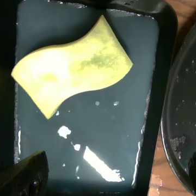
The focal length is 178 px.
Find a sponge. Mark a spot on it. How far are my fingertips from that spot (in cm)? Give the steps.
Where the fingertips would meet: at (117, 161), depth ≈ 9.5 cm
Sponge: at (71, 65), depth ≈ 19.3 cm
Ahead = object depth - fingertip depth = 19.3 - 9.5 = 9.8 cm
Right of the fingertips ≈ -5.1 cm
Down from the fingertips ≈ -7.0 cm
Straight-line distance = √(ahead² + right² + down²) = √(9.8² + (-5.1)² + (-7.0)²) = 13.1 cm
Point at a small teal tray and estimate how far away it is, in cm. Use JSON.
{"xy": [155, 81], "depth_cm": 22.9}
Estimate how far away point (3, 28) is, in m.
0.181
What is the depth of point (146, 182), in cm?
24.1
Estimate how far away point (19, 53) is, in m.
0.210
